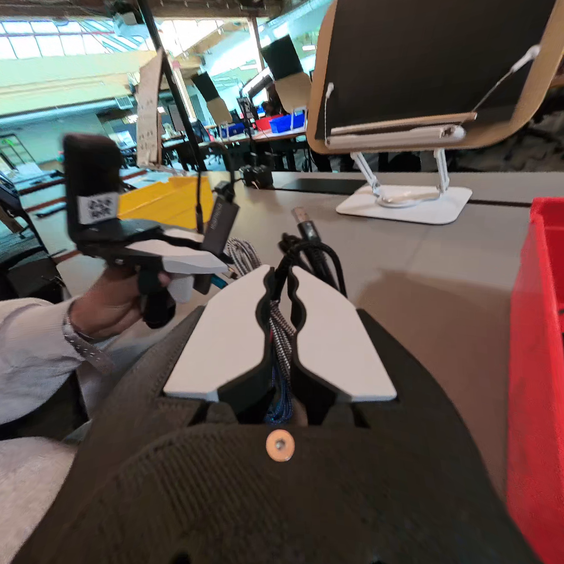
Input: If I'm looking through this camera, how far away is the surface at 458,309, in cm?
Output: around 25.8 cm
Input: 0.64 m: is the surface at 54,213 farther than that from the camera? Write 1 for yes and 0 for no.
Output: 1
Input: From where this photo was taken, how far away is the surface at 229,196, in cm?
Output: around 20.3 cm
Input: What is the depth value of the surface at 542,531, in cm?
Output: around 8.7 cm
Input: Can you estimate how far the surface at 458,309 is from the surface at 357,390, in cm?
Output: around 25.7 cm
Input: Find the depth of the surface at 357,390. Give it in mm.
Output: around 66 mm
